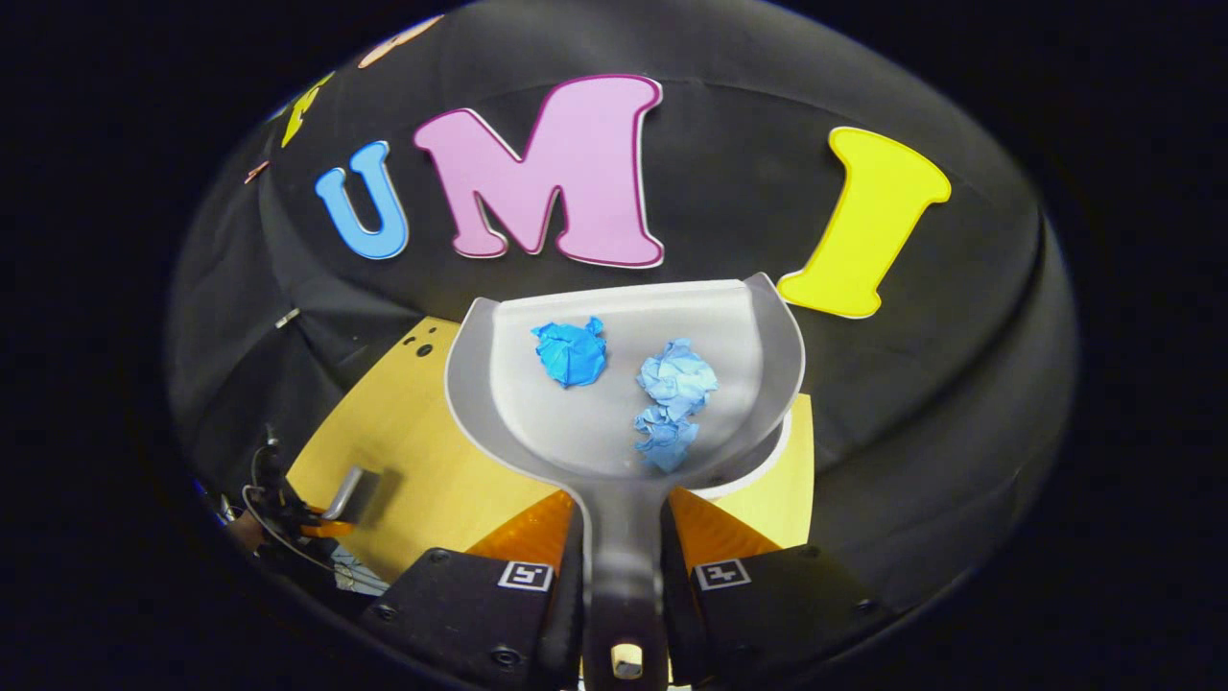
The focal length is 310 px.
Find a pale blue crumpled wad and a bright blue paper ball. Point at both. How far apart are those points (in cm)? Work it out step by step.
Pale blue crumpled wad: pixel (673, 398), depth ≈ 16.4 cm
Bright blue paper ball: pixel (571, 352), depth ≈ 18.3 cm
Gap in the image plane ≈ 6.5 cm
Depth gap = 18.3 - 16.4 = 1.9 cm
Straight-line distance = √(gap in the image plane² + depth gap²) = √(6.5² + 1.9²) = 6.8 cm
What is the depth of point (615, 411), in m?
0.169
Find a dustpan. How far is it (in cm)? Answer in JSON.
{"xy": [624, 384], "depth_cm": 17.6}
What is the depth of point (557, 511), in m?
0.109
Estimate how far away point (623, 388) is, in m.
0.176
